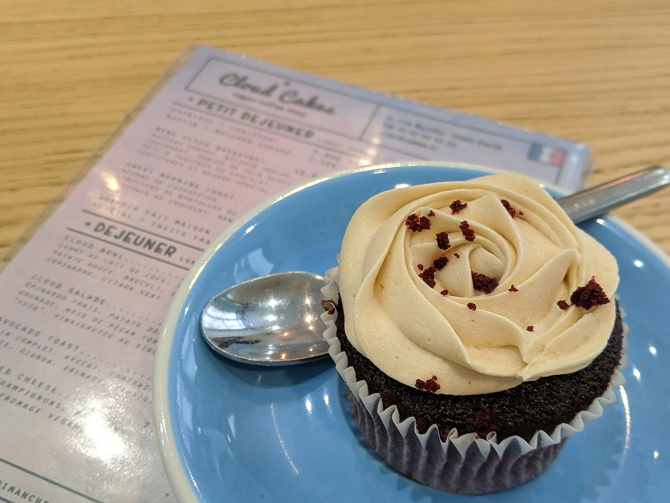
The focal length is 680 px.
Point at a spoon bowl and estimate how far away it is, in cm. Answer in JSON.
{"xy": [269, 319], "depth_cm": 18.9}
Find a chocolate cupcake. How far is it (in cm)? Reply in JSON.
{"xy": [471, 330], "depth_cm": 15.4}
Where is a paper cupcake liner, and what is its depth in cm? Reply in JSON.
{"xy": [457, 449], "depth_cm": 15.7}
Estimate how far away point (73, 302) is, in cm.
20.3
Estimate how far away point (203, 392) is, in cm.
17.0
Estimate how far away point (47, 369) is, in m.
0.189
